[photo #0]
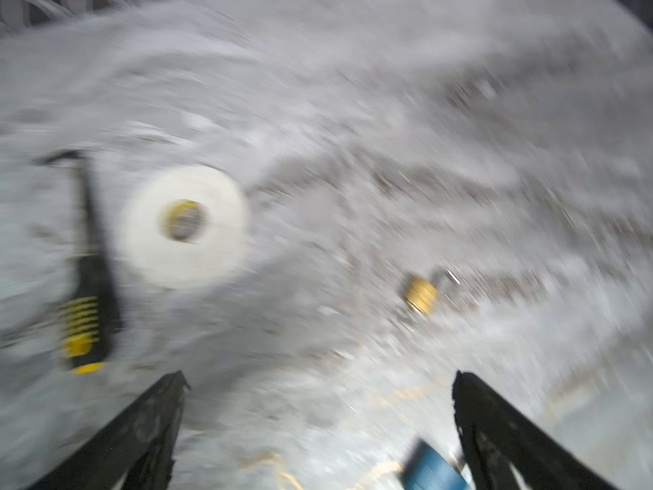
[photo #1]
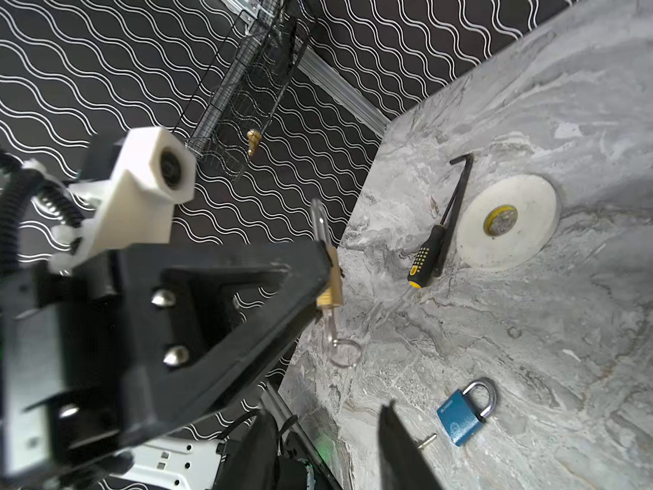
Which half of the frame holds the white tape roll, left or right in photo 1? right
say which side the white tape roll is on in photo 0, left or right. left
